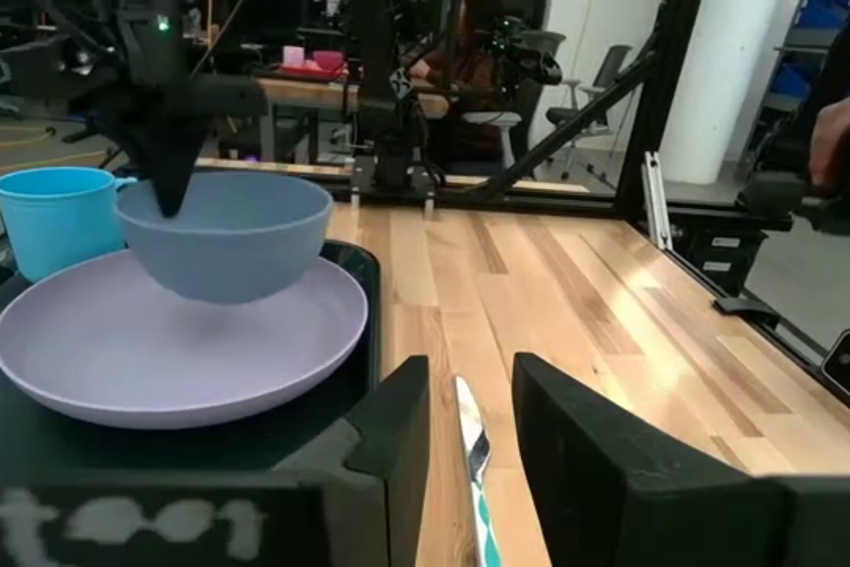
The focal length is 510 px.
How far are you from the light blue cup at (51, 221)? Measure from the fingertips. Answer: 43.9 cm.
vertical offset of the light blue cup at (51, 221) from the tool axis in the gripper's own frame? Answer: Down by 3.2 cm.
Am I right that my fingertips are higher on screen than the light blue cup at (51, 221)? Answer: No.
